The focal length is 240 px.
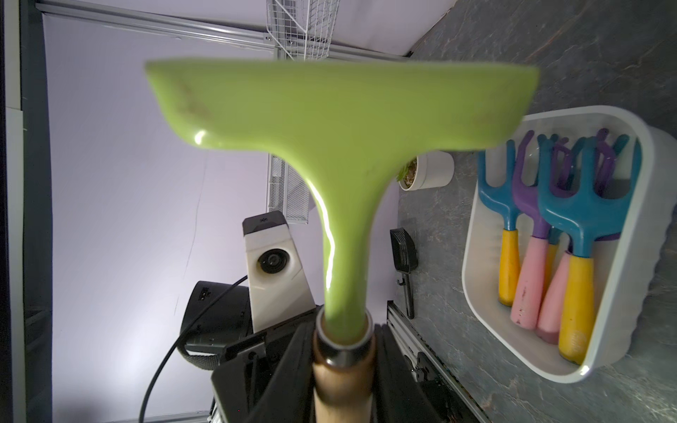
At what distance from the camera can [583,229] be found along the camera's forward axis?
23.0 cm

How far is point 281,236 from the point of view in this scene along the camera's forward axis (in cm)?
16.1

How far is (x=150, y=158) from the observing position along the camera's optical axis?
2.110 ft

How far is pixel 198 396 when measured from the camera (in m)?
0.695

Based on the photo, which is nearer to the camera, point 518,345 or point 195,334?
point 195,334

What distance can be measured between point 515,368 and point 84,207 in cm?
99.2

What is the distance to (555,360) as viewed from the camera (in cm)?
24.7

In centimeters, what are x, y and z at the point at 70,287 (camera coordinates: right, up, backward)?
(-71.7, -20.3, -63.0)

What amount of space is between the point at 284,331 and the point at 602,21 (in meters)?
0.419

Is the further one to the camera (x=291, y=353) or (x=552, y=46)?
(x=552, y=46)

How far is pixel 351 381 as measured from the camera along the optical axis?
0.203 ft

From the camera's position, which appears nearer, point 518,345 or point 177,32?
point 518,345

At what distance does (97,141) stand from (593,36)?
988 millimetres

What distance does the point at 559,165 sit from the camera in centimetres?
26.6

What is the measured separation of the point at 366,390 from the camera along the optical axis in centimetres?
6.5

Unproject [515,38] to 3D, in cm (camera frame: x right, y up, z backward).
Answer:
(26.1, 23.3, -35.3)

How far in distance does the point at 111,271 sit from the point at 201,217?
268 mm

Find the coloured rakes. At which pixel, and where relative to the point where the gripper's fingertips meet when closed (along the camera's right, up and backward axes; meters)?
[586,219], offset (0.236, 0.038, -0.133)
